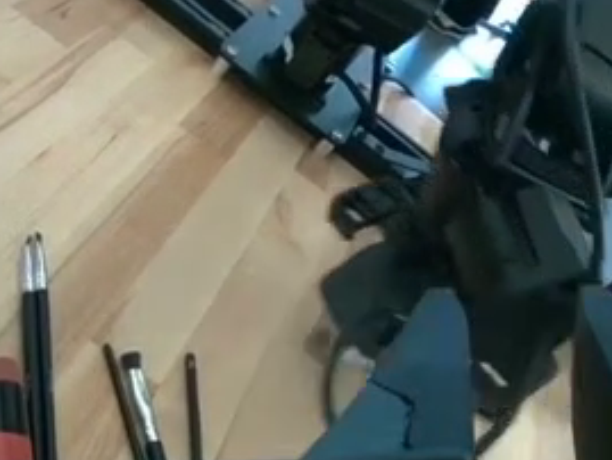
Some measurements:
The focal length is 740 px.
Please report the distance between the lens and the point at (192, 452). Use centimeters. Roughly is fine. about 40 centimeters
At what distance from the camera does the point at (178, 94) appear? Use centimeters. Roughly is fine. about 58 centimeters
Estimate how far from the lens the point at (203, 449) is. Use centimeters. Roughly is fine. about 41 centimeters
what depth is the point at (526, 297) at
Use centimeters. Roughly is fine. about 31 centimeters
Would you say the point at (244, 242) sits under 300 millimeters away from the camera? no
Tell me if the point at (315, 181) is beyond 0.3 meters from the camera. yes
